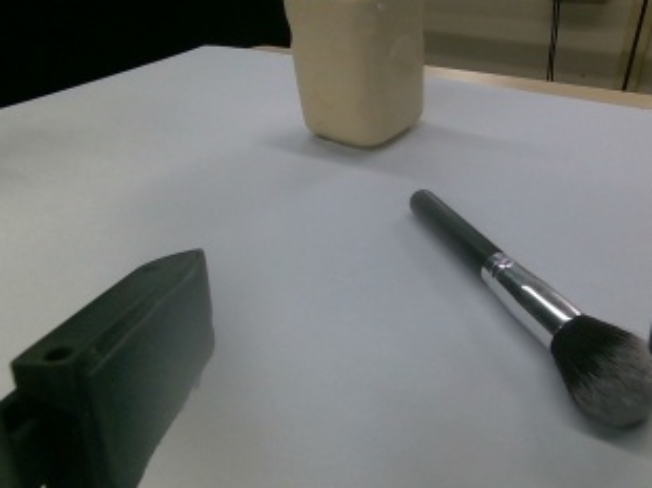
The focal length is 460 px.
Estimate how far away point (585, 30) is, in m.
1.348
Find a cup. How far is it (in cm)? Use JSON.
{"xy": [356, 19], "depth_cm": 29.6}
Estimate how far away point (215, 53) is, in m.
0.628
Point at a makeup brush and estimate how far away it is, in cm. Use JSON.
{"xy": [613, 375], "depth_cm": 15.5}
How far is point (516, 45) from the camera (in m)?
1.465
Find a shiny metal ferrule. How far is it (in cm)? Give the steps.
Position in the image: (541, 310)
Endpoints: (510, 310), (539, 280)
Size in pixels = sqrt((539 - 510)**2 + (310 - 280)**2) = 42 px
Physical size ~ 1.8 cm
Distance = focal length * physical size / size in pixels = 460 * 1.8 / 42 = 19.7 cm
